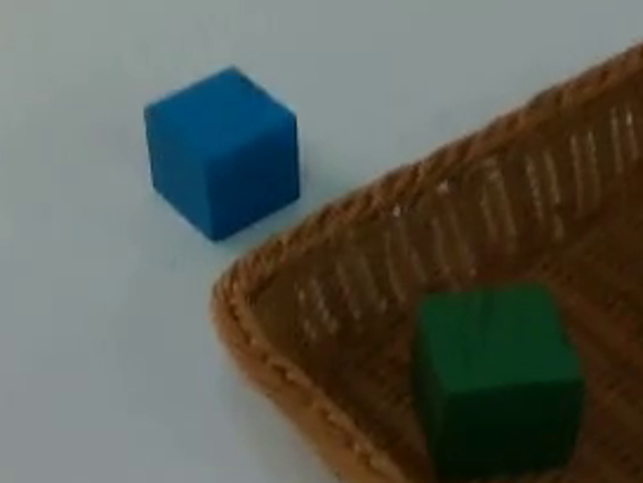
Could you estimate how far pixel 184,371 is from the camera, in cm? Pixel 184,371 sits about 57.9 cm away.
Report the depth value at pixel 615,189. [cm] Its depth is about 62.7 cm.
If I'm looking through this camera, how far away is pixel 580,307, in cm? Its depth is about 58.5 cm.
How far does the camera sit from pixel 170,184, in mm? Roughly 644 mm from the viewpoint.
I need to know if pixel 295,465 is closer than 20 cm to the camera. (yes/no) no
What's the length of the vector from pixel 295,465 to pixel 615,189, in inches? 7.6 in or so.
